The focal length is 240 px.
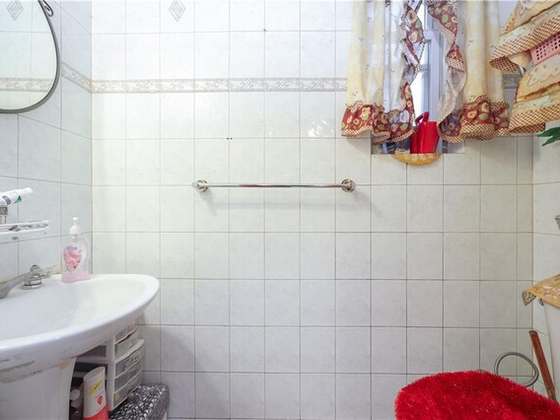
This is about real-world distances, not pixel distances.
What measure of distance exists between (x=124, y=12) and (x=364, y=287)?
169cm

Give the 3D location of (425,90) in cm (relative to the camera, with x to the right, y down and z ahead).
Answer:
(75, -61, 125)

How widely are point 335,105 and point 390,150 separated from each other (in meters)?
0.34

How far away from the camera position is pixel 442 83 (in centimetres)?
121

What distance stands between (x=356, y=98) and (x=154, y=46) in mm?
963

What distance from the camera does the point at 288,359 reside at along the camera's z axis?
112 centimetres

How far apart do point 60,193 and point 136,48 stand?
74cm

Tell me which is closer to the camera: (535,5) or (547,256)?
(535,5)

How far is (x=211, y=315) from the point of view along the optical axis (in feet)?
3.74

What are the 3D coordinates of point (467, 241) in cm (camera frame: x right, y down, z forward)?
(86, 14, 111)

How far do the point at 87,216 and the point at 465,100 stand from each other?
5.76ft

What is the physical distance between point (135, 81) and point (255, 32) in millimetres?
607

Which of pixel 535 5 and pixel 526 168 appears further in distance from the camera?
pixel 526 168

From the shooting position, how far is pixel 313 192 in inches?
44.3

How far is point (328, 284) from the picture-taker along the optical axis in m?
1.12

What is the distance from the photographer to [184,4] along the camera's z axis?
113cm

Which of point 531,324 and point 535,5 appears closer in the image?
point 535,5

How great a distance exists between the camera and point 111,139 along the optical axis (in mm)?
1159

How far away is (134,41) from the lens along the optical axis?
1146 mm

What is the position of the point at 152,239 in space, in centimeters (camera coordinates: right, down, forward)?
(-60, 14, 115)

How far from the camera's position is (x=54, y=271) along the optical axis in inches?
39.3
